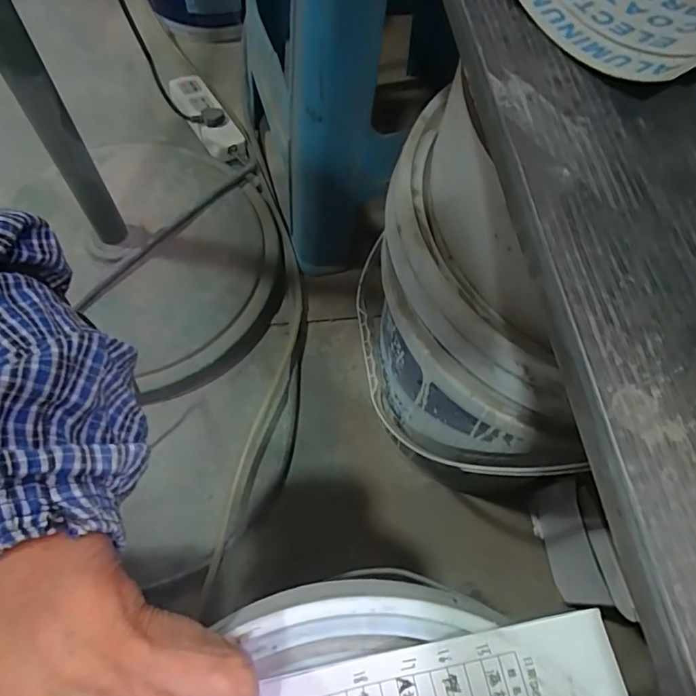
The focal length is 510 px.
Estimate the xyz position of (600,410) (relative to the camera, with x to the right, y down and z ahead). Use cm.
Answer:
(7.4, 1.8, 15.1)

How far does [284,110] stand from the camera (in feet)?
2.094

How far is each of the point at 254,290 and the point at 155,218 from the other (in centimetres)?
17.9

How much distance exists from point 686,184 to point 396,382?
33.3 cm

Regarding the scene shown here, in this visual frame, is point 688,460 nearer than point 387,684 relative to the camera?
Yes

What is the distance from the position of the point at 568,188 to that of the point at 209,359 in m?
0.558

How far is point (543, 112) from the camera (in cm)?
19.6

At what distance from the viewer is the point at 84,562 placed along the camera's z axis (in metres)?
0.192

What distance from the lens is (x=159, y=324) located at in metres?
0.672

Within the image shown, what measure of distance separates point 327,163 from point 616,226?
50.0 cm

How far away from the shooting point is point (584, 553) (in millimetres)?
511

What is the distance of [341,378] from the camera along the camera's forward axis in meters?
0.698

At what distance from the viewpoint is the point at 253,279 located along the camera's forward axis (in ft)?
2.331

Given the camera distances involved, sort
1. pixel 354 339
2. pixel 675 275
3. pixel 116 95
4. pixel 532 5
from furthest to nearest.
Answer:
1. pixel 116 95
2. pixel 354 339
3. pixel 532 5
4. pixel 675 275

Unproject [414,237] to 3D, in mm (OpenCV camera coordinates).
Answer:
(42, -69, 323)

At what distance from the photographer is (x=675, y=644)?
0.420 ft

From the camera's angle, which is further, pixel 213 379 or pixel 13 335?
pixel 213 379

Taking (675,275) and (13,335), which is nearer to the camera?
(675,275)

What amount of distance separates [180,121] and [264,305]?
1.280 ft

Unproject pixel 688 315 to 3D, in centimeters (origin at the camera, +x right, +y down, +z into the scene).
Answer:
(11.1, -1.0, 16.6)

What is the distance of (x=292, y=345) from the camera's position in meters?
0.714

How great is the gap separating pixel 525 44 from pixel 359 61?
34.1cm

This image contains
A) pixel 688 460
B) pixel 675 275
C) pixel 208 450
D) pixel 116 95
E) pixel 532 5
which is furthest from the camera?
pixel 116 95
